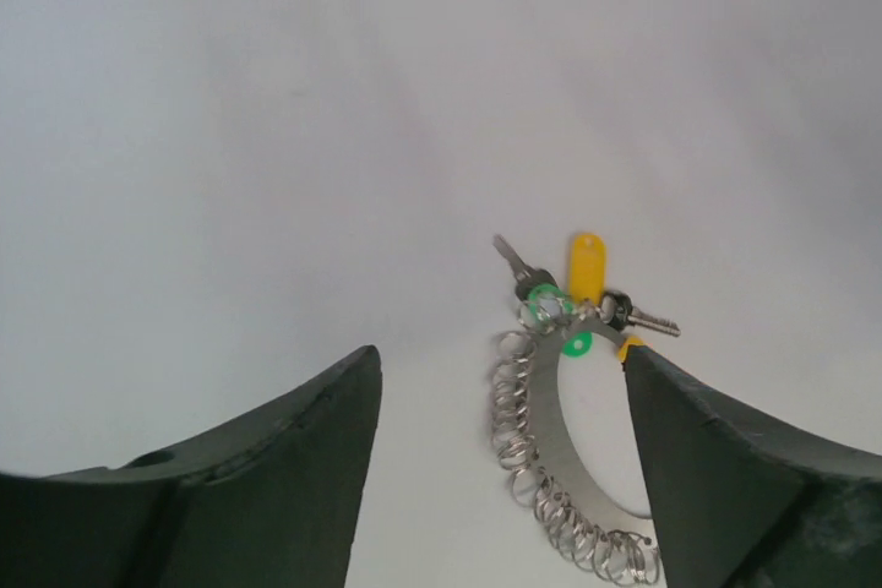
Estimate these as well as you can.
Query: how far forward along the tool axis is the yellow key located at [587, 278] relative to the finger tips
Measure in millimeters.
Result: 135 millimeters more.
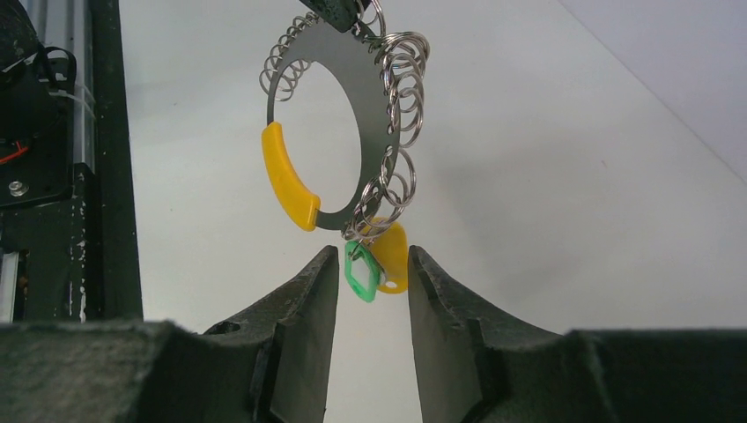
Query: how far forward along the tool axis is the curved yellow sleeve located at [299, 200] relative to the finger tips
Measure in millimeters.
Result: 34 millimeters more.
